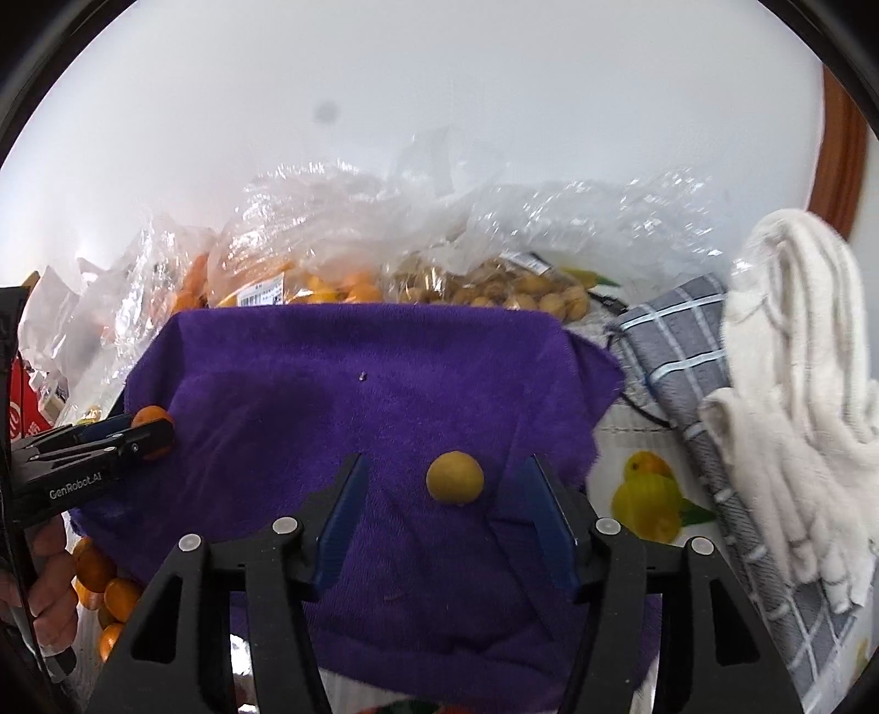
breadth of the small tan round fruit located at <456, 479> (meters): 0.027
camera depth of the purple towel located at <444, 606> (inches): 5.1
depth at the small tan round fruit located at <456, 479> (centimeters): 15.2
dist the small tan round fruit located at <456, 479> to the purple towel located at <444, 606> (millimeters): 62
